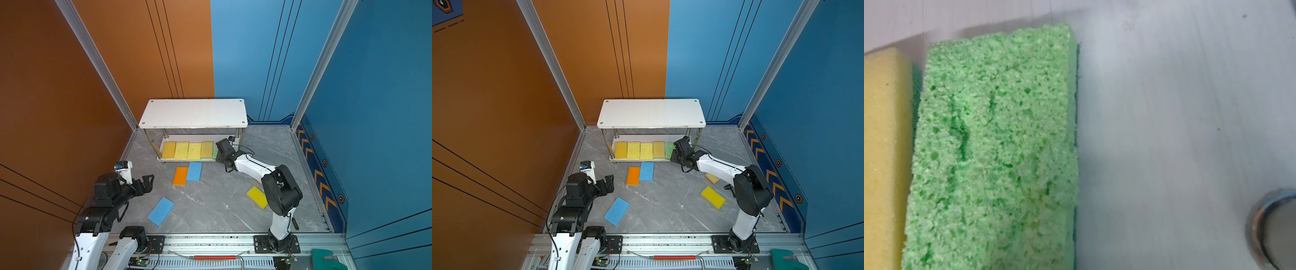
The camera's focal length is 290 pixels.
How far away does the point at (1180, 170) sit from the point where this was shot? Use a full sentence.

The distance between the lens and the point at (1180, 170) is 11.9 cm.

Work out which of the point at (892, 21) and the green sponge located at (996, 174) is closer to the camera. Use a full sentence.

Comparing how far the point at (892, 21) and the green sponge located at (996, 174) are from the camera, the nearer is the green sponge located at (996, 174).

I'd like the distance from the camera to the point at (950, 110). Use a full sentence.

The point at (950, 110) lies at roughly 12.3 cm from the camera.

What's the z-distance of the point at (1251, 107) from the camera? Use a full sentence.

Seen from the camera, the point at (1251, 107) lies at a depth of 12.0 cm.

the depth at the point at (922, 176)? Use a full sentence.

The depth of the point at (922, 176) is 11.8 cm.

